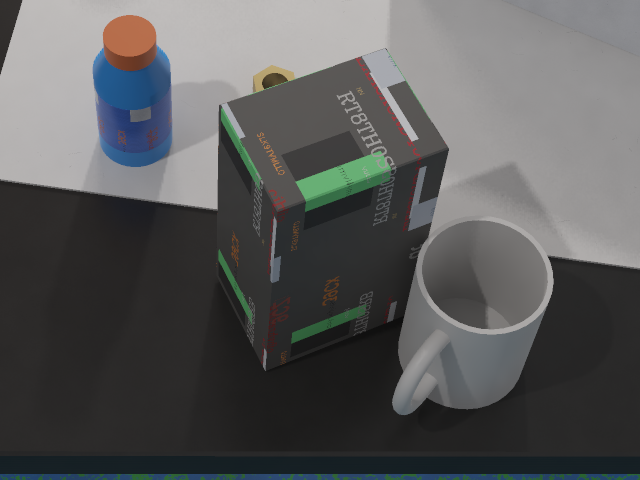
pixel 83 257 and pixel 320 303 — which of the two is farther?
pixel 83 257

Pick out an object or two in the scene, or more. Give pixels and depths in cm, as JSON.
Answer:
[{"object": "box", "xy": [324, 204], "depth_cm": 73.7}]

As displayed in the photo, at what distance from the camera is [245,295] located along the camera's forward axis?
84.3 centimetres

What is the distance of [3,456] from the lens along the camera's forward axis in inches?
32.70

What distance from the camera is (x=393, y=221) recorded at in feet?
2.572

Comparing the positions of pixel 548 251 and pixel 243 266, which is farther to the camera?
pixel 548 251

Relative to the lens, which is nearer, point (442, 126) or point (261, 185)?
point (261, 185)

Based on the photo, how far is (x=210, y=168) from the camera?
93.4 centimetres

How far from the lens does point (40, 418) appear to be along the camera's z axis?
841 mm

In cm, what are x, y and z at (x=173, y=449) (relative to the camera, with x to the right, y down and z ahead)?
(-8.0, 11.5, 83.6)

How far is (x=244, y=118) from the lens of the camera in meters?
0.749

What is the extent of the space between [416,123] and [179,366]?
21.1cm

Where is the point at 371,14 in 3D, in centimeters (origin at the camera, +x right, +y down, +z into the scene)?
(3.4, -14.8, 100.7)

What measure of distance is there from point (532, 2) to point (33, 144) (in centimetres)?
33.8

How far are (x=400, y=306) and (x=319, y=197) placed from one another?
0.163m

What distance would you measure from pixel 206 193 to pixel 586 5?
27.8cm

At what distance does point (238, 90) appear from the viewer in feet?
3.171

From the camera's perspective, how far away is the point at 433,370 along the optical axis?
835 millimetres
